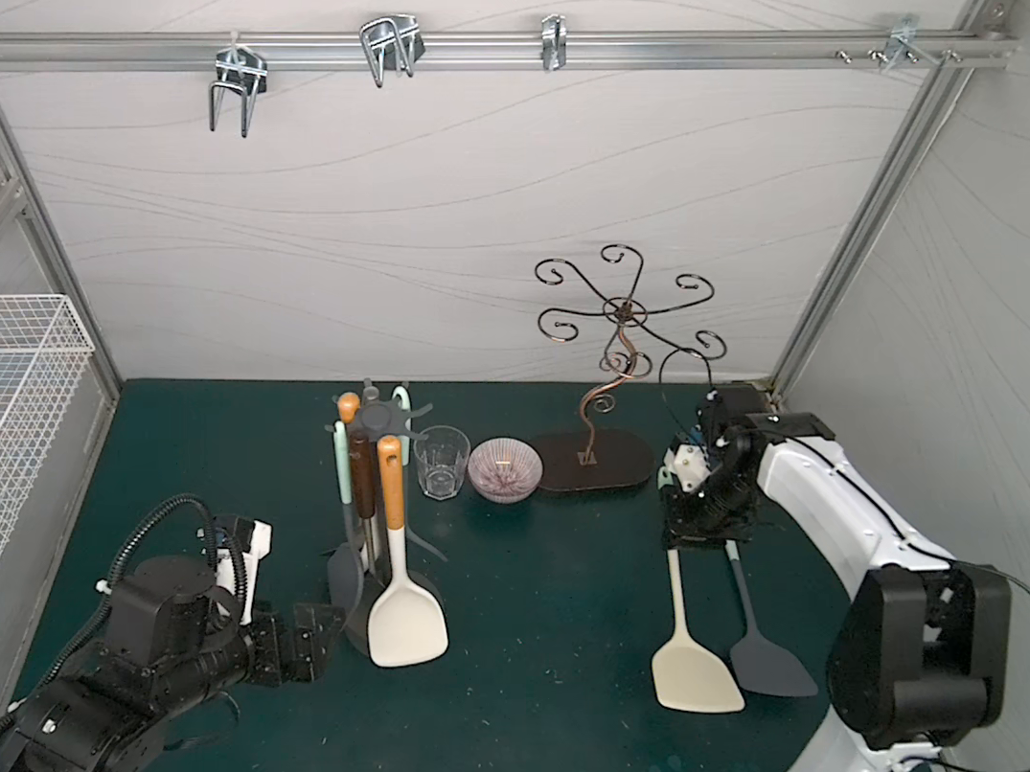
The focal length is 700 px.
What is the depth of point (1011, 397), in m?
0.788
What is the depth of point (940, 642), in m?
0.533
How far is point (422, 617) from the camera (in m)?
0.807
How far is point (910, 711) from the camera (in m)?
0.488
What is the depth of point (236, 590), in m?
0.558
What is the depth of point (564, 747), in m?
0.847
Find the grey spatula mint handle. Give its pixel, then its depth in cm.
(752, 654), 92.2 cm
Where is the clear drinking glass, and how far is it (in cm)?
(440, 450), 108.5 cm
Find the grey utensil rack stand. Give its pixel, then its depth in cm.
(380, 419), 64.8 cm
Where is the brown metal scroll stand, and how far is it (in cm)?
(587, 459), 111.1 cm
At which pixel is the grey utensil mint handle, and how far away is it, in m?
(345, 559), 0.885 m
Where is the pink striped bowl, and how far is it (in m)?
(505, 469), 1.101 m
